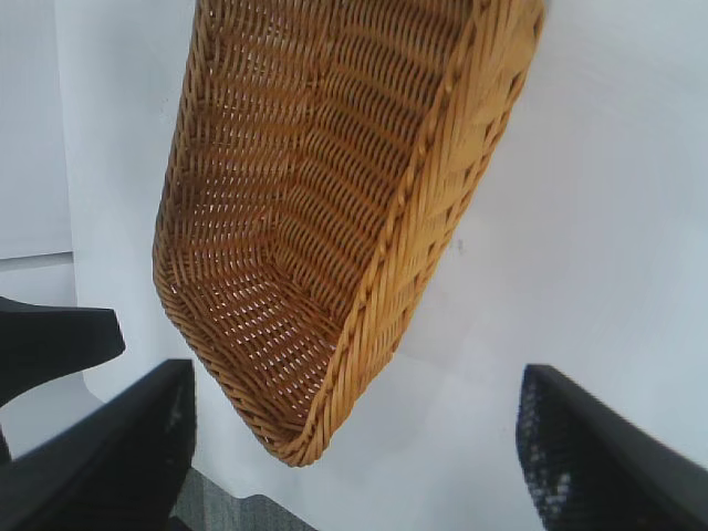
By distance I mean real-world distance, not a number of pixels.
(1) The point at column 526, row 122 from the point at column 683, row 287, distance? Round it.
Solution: Straight-line distance, the point at column 526, row 122 to the point at column 683, row 287: 10 centimetres.
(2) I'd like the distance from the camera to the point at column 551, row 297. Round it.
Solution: In camera coordinates, the point at column 551, row 297 has a depth of 27 centimetres.
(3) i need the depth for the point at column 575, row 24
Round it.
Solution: The point at column 575, row 24 has a depth from the camera of 26 centimetres.
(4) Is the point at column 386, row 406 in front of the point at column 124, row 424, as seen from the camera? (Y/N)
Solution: N.
